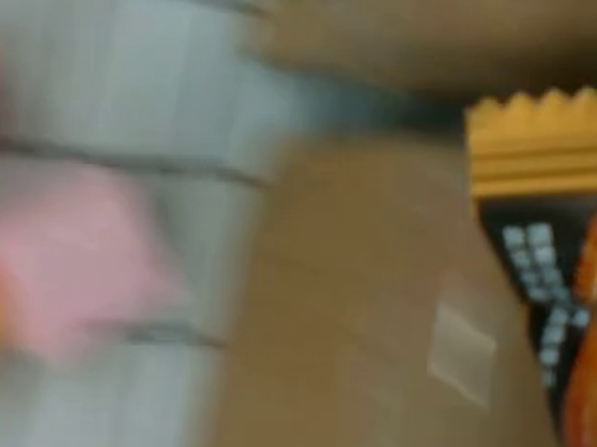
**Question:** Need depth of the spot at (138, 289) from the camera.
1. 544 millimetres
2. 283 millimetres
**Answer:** 2

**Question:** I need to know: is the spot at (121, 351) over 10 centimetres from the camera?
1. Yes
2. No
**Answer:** 1

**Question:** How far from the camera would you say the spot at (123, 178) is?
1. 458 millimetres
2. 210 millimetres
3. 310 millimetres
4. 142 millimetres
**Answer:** 3

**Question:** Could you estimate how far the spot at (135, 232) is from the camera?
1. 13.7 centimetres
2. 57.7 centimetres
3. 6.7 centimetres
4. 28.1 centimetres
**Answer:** 4

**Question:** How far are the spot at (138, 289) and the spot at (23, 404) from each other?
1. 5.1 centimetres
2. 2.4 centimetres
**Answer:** 1

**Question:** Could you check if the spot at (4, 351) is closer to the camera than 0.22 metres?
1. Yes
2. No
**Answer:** 2

